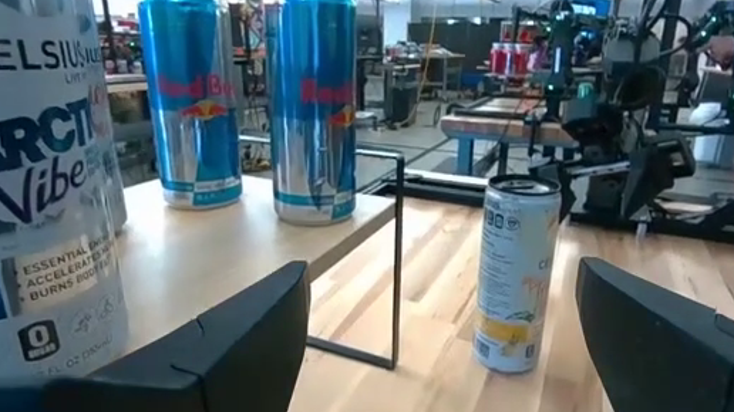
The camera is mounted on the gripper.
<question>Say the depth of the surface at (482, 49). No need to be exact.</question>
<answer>About 4.46 m.</answer>
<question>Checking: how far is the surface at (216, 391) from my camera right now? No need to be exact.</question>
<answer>About 0.07 m.</answer>
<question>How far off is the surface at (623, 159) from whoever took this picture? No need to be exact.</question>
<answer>About 0.52 m.</answer>
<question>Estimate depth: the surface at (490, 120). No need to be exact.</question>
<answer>About 1.97 m.</answer>
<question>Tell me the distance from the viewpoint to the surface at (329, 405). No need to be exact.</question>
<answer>About 0.35 m.</answer>
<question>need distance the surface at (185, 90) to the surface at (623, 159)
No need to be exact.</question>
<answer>About 0.47 m.</answer>
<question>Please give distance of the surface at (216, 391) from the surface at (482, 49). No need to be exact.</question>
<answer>About 4.81 m.</answer>
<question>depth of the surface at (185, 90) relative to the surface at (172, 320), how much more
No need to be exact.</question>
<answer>About 0.10 m.</answer>
